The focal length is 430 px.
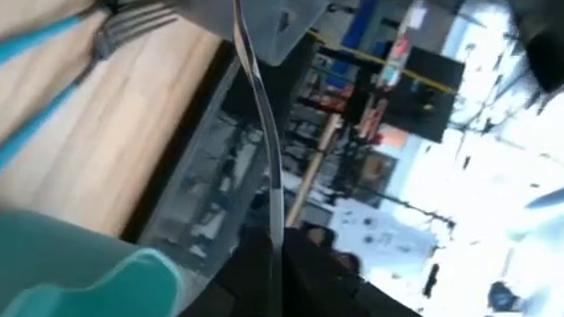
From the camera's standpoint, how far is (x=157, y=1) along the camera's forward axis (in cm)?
26.1

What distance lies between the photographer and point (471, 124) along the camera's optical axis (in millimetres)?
3504

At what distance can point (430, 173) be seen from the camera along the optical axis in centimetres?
351.6

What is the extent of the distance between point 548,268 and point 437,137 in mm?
1364

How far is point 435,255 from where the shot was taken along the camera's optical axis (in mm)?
3383

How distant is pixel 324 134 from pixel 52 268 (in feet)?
8.34

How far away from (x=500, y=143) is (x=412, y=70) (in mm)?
1045

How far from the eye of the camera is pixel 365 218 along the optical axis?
3459mm

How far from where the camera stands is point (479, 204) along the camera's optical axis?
135.77 inches

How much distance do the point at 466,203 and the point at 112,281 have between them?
11.628 ft

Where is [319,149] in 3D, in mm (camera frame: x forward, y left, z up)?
(2628, -215, 54)

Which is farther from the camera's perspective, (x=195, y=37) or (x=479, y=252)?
(x=479, y=252)

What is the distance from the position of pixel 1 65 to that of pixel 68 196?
10.6 cm

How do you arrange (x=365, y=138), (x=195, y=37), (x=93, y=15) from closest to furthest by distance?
(x=93, y=15) < (x=195, y=37) < (x=365, y=138)

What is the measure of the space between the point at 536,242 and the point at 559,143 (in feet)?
2.47

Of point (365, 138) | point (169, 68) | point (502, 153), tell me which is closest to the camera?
point (169, 68)

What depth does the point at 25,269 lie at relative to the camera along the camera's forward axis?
165mm

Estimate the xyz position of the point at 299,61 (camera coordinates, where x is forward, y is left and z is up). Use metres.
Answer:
(2.293, -0.083, 0.508)

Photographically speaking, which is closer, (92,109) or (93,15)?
(93,15)

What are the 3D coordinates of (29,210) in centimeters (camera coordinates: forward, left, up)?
(20.3, 12.7, -2.6)

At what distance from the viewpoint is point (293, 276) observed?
84 millimetres

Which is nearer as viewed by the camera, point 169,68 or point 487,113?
point 169,68

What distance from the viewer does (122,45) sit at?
9.78 inches
